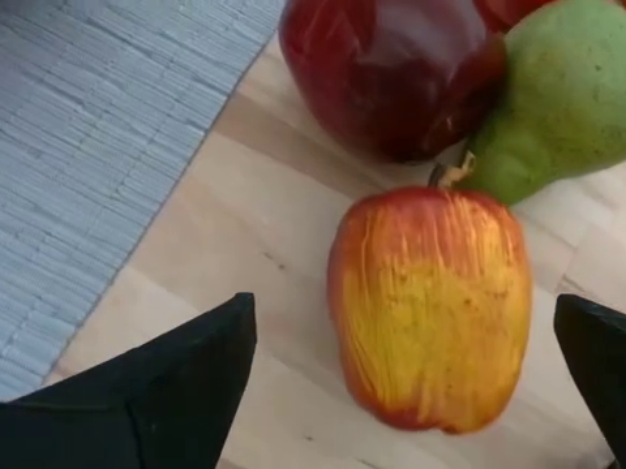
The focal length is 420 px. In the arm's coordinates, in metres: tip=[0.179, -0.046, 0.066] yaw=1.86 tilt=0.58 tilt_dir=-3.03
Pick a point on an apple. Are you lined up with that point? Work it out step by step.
Apple: pixel (431, 306)
Going straight down, the gripper lands at: (399, 312)
Error right in the image ≈ 0.010 m
Error up in the image ≈ 0.002 m
Image right, in the arm's axes = (cos(yaw), sin(yaw)) = (cos(1.86), sin(1.86)) = (-0.285, 0.958)
Image up, in the arm's axes = (-sin(yaw), cos(yaw)) = (-0.958, -0.285)
Move = error right × image right + error up × image up = 0.010 × (-0.285, 0.958) + 0.002 × (-0.958, -0.285) = (-0.005, 0.009) m
Target = tip + move = (0.179, -0.046) + (-0.005, 0.009) = (0.174, -0.037) m
Length of the move = √((-0.005)² + 0.009²) = 0.010 m
Lined up (within 0.02 m)? 0.010 < 0.02, so yes
